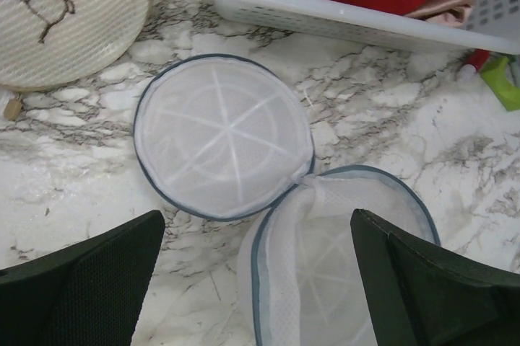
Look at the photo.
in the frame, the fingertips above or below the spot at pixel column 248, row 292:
above
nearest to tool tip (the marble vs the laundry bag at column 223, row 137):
the laundry bag
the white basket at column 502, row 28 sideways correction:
0.250 metres right
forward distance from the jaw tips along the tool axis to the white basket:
0.244 metres
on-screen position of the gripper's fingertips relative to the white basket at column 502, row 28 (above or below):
below
